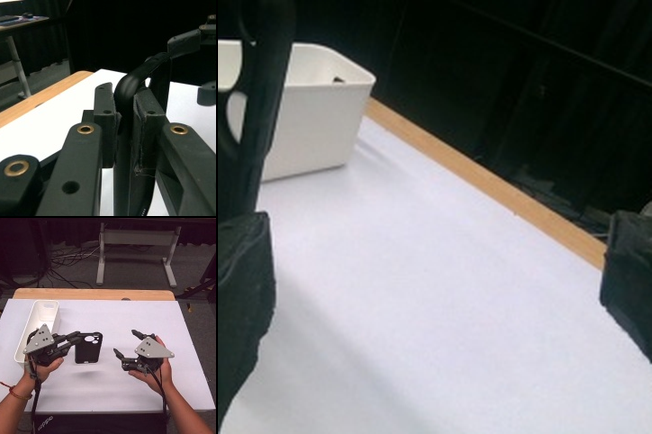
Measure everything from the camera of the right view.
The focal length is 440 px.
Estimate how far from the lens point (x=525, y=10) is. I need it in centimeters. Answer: 152.5 centimeters
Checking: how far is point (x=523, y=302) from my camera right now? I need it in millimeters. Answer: 360 millimeters
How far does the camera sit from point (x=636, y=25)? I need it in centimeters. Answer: 179.8 centimeters
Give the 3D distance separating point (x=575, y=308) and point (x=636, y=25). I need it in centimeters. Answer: 179.7 centimeters
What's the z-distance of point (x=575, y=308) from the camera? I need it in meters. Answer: 0.375 meters
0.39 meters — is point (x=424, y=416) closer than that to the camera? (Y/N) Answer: Y
